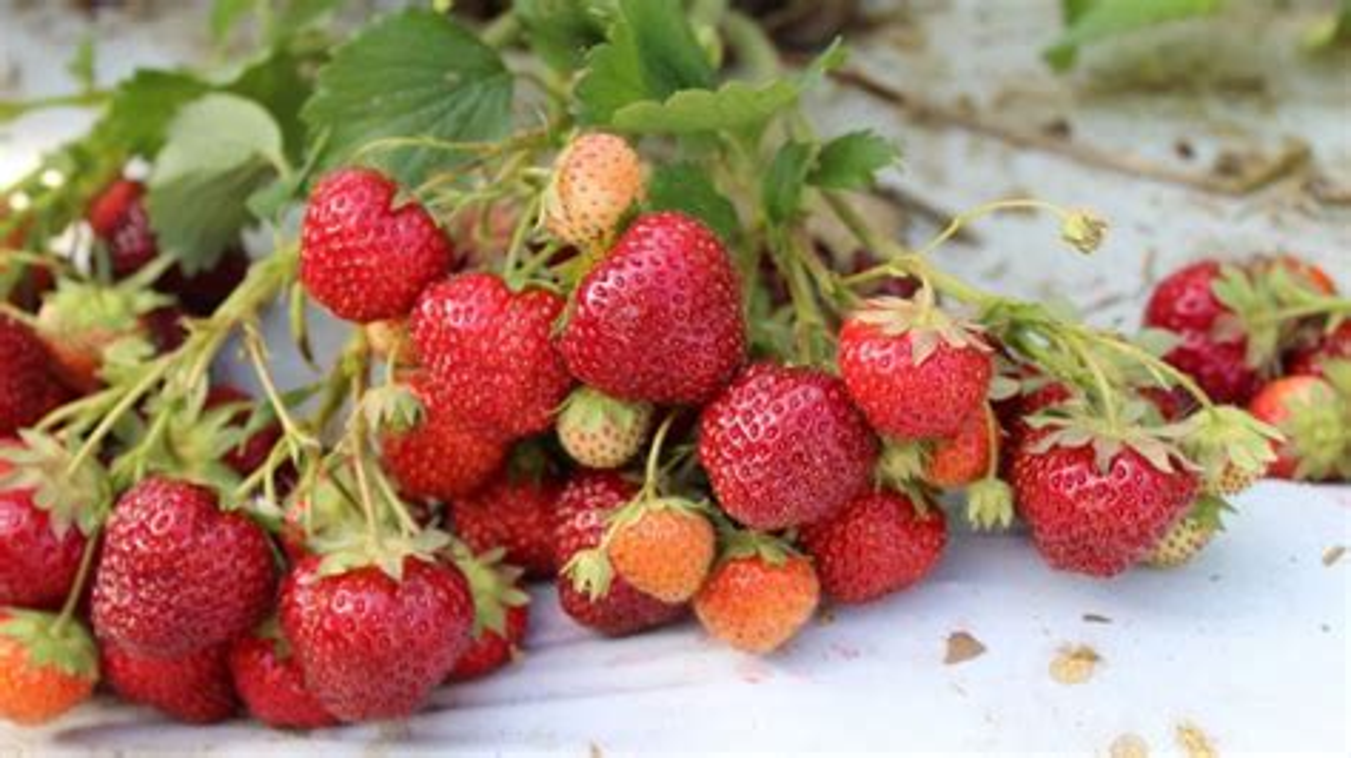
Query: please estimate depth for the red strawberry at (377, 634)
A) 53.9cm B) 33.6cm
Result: A
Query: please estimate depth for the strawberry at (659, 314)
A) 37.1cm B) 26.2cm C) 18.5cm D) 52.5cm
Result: D
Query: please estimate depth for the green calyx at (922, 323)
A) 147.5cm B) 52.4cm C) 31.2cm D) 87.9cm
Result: B
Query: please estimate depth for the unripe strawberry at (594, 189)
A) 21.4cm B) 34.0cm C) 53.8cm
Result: C
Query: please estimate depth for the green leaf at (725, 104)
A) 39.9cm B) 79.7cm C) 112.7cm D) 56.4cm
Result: D
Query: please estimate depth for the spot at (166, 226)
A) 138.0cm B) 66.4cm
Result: B
